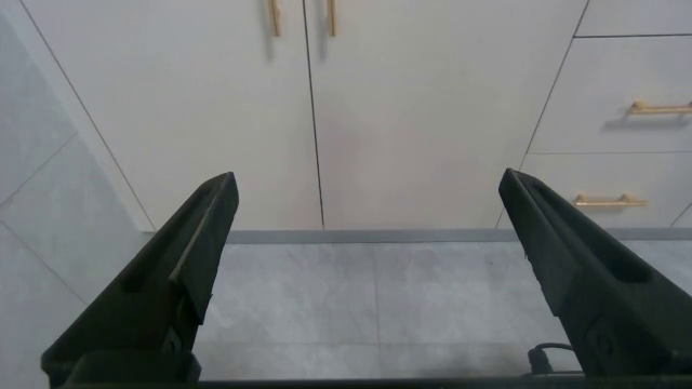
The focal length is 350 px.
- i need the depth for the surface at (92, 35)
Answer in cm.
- Around 53 centimeters.
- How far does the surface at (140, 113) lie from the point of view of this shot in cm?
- Around 63 centimeters.
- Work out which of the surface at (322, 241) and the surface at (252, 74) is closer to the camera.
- The surface at (252, 74).
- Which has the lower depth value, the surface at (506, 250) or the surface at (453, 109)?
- The surface at (453, 109).
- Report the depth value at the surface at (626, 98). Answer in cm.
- Around 61 centimeters.
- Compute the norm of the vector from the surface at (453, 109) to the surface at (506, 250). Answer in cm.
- Around 53 centimeters.
